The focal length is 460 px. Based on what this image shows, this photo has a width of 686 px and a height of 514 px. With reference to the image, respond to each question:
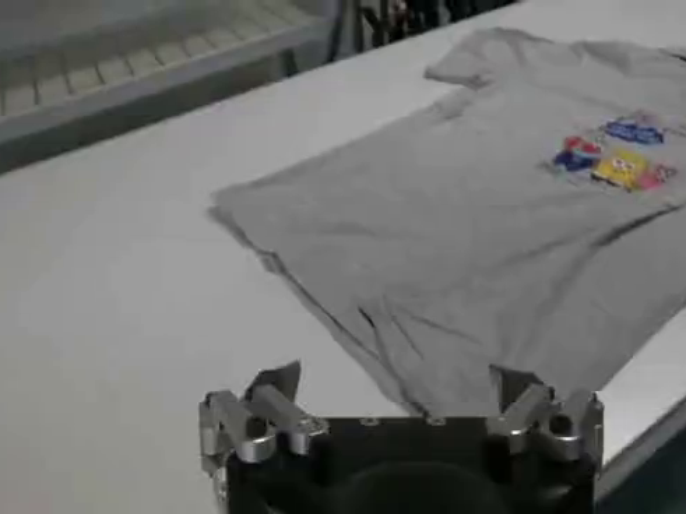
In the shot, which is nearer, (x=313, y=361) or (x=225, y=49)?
(x=313, y=361)

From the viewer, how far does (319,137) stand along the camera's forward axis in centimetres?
53.4

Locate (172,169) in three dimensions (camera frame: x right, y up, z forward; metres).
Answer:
(-0.191, 0.098, 0.528)

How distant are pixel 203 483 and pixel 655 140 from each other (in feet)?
1.626

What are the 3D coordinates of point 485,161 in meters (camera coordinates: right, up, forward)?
(0.143, 0.096, 0.455)

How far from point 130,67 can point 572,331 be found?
3.230ft

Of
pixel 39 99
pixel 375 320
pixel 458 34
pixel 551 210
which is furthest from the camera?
pixel 39 99

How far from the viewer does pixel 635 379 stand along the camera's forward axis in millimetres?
276

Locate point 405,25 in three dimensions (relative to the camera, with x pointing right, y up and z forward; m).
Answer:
(0.167, 0.611, 1.214)

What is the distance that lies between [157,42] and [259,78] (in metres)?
0.359

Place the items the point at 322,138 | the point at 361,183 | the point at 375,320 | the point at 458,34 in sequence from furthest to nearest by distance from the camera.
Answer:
1. the point at 458,34
2. the point at 322,138
3. the point at 361,183
4. the point at 375,320

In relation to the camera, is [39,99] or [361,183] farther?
[39,99]

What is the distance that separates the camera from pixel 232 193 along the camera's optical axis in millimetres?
474

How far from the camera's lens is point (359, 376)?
306 millimetres

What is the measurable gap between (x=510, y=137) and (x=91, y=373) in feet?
1.443

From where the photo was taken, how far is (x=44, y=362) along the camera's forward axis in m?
0.353

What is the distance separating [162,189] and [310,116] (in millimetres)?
197

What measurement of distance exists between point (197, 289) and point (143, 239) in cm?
10.0

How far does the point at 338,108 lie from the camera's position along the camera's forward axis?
0.581m

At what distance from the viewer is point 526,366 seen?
0.291 m

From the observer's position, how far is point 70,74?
972 mm

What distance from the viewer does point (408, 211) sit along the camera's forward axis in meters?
0.416

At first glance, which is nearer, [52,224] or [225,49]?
[52,224]
